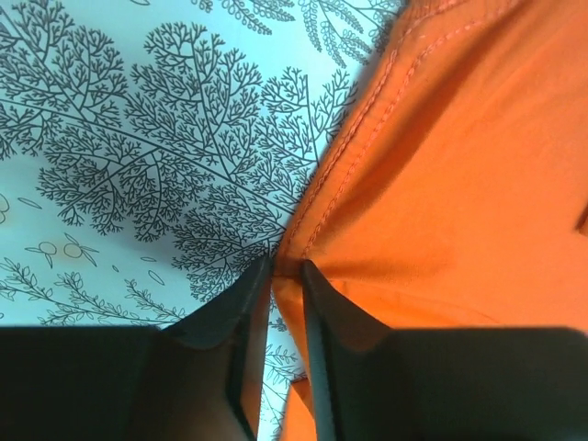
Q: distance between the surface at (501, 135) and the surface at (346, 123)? Around 2.3 inches
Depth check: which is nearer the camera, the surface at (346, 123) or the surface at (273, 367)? The surface at (346, 123)
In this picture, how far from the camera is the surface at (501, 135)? Around 5.1 inches
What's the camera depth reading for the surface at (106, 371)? Around 1.2 inches
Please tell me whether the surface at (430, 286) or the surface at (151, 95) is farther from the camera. The surface at (430, 286)
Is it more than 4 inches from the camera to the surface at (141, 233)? Yes
